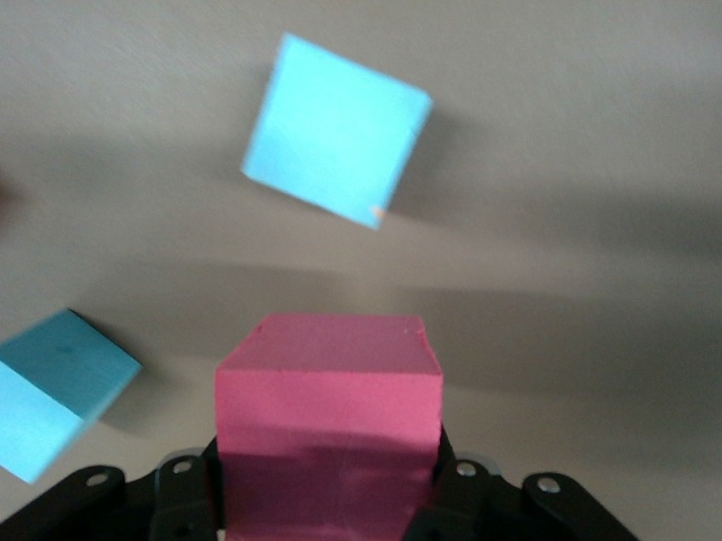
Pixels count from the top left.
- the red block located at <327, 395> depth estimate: 114 millimeters
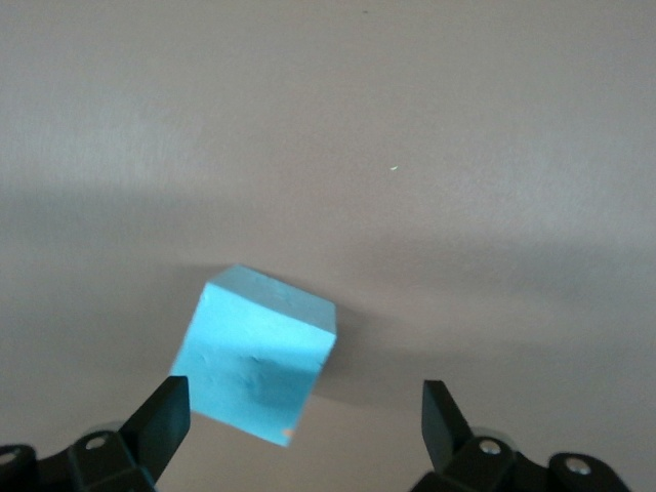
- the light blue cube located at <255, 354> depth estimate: 177 millimeters
